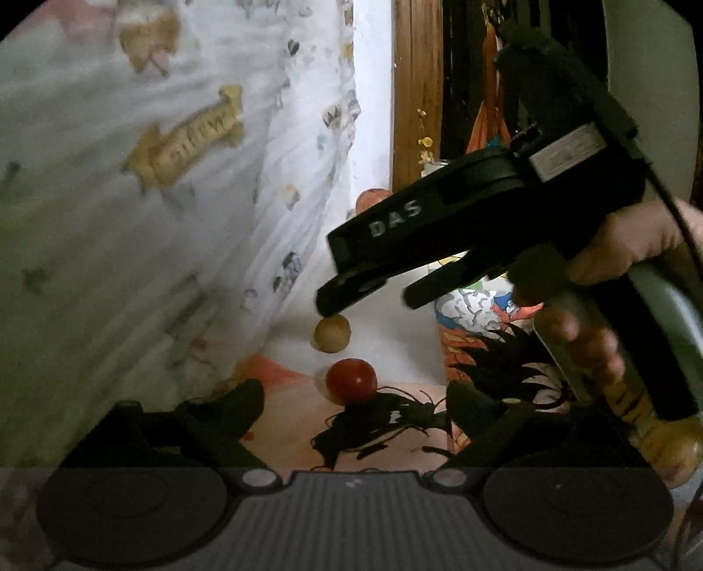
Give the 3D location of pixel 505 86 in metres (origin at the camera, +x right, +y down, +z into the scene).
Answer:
(0.539, -0.782, 0.885)

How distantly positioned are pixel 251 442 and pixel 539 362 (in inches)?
8.59

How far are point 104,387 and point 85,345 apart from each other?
0.050 ft

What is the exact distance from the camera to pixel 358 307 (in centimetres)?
29.5

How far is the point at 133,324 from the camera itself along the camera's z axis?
81 mm

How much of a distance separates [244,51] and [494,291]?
0.286 metres

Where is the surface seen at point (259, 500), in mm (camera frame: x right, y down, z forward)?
(-18, 37, 51)

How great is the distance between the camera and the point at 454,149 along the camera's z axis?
2.307 ft

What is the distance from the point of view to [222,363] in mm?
145

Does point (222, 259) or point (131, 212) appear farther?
point (222, 259)

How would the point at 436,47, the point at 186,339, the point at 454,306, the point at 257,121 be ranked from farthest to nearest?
the point at 436,47
the point at 454,306
the point at 257,121
the point at 186,339

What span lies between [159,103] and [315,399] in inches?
7.12

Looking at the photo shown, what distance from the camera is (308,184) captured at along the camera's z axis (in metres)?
0.229

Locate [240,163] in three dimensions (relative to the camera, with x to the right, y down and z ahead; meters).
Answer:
(-0.050, -0.062, 0.128)

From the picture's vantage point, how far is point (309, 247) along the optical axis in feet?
0.787

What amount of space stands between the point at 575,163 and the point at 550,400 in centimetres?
17.0

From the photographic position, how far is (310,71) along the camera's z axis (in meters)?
0.206

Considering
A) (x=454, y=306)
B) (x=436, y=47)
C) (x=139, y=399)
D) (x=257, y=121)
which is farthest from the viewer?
(x=436, y=47)

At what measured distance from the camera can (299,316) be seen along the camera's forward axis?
0.276m

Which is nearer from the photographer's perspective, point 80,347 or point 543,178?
point 80,347

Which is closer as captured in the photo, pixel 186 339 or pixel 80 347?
pixel 80 347

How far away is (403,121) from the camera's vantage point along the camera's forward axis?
0.445 metres

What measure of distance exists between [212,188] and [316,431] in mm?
142
